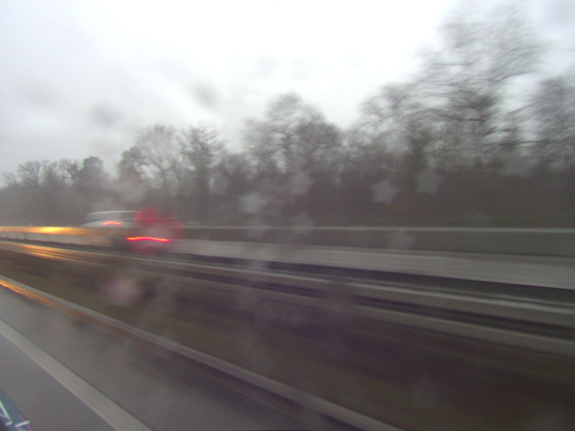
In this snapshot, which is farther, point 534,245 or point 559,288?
point 559,288

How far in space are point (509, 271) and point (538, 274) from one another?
0.68ft

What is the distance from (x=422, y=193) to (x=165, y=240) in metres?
27.3

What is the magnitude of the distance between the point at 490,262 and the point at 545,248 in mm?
405

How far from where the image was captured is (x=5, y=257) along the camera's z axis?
45.3 feet

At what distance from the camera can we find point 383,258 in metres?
3.67

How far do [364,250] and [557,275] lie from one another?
1522mm

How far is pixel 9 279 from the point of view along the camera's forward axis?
8.83 m

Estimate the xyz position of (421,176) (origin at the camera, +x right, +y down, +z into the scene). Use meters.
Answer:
(10.72, -3.03, 29.00)

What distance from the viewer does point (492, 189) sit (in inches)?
1164

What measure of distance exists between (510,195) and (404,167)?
7.77m

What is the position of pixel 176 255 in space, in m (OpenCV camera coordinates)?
(-3.19, 1.11, 10.22)

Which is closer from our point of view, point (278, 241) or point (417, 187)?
point (278, 241)

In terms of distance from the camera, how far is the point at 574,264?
8.41 ft

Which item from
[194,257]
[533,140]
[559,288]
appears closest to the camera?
[559,288]

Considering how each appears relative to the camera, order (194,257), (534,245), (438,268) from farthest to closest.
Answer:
1. (194,257)
2. (438,268)
3. (534,245)

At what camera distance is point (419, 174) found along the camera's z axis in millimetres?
29556

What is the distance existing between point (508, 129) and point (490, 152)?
6.18 m

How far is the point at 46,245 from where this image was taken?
10568 millimetres

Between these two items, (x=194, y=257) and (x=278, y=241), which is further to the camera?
(x=194, y=257)

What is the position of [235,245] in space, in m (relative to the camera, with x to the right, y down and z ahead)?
(-0.69, 0.38, 4.74)

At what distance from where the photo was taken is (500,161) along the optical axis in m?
28.6

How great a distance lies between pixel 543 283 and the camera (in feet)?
10.3
